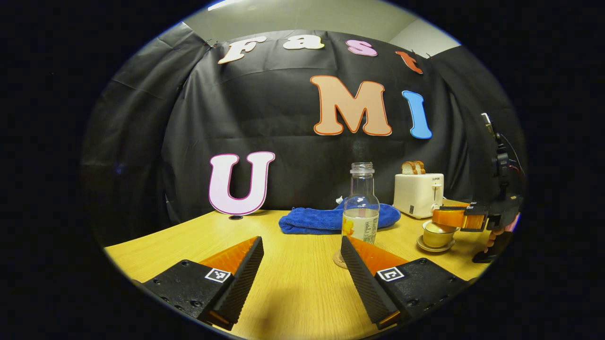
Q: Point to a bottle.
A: (360, 208)
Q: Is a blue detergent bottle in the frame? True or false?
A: false
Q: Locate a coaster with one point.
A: (338, 260)
